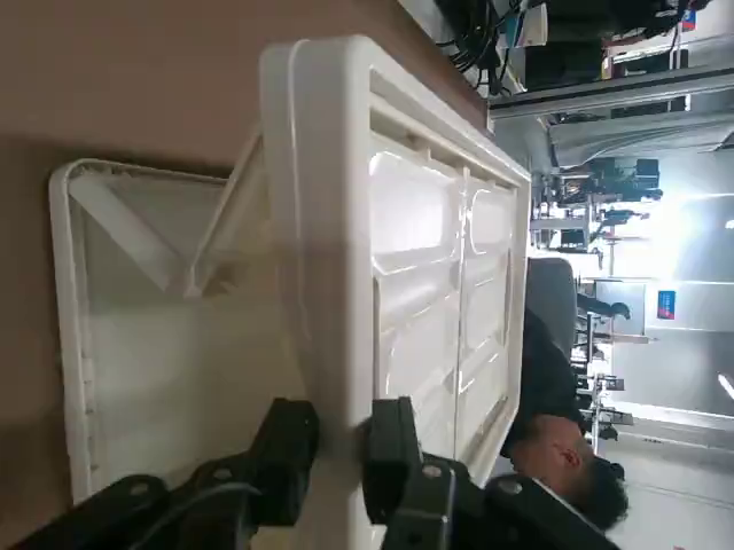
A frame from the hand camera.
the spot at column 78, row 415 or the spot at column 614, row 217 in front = the spot at column 78, row 415
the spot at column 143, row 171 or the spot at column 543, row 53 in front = the spot at column 143, row 171
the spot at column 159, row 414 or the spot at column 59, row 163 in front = the spot at column 59, row 163
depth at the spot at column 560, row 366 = 49.3 in
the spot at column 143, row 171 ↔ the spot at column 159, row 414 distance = 6.1 in
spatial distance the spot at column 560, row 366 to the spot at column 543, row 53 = 190.8 in
